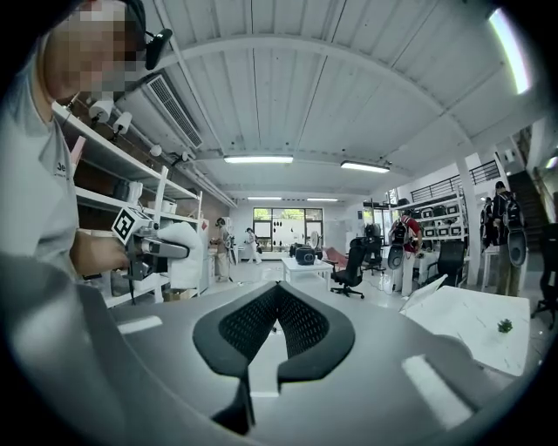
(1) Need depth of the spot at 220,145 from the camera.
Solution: About 2.011 m.
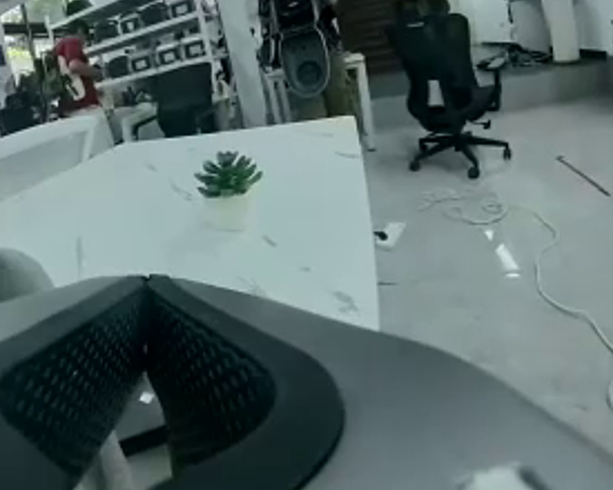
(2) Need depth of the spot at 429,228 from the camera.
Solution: About 1.818 m.
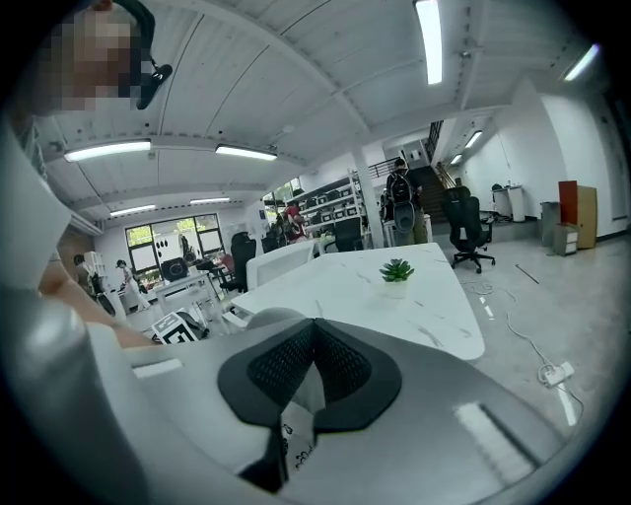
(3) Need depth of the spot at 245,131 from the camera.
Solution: About 2.073 m.
